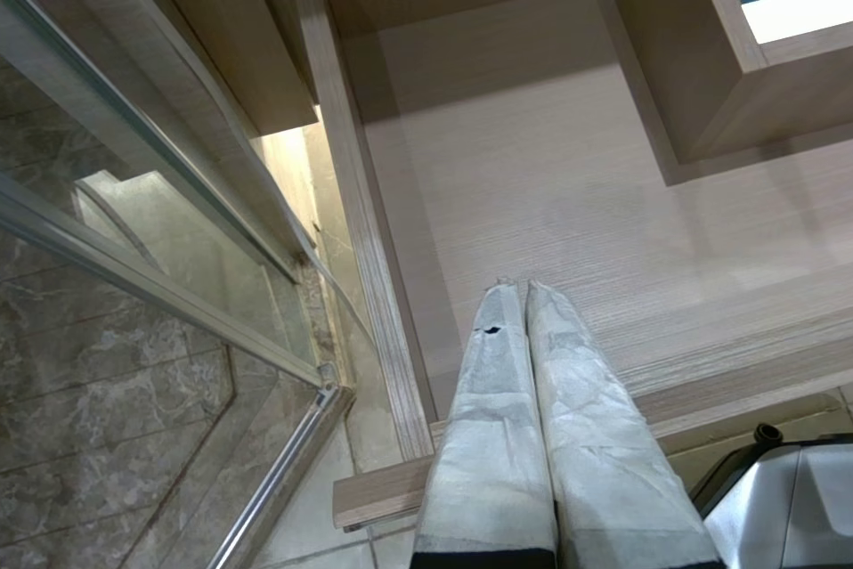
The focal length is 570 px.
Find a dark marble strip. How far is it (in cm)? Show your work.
Location: (21, 504)
Opposite edges: (45, 463), (63, 528)
Span in pixels = sqrt((63 - 45)^2 + (528 - 463)^2) = 67 px
True span: about 7.4 cm
Distance from the camera = focal length * true span / span in pixels = 570 * 7.4 / 67 = 63.0 cm
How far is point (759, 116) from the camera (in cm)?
41.9
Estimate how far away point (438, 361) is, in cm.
41.8
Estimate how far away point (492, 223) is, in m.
0.45
